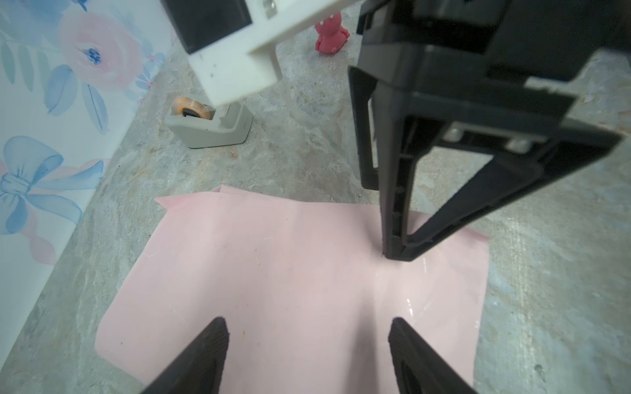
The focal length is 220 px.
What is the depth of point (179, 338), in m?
0.155
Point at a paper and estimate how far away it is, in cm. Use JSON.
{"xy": [272, 263], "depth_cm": 15.5}
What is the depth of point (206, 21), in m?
0.075
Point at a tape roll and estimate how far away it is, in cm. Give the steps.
Pixel: (182, 103)
Edge pixels: (172, 104), (213, 110)
Size in pixels = sqrt((213 - 172)**2 + (110 - 104)**2) = 41 px
Real size ~ 5.5 cm
Distance from the camera = focal length * real size / size in pixels = 220 * 5.5 / 41 = 29.5 cm
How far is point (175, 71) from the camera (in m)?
0.466
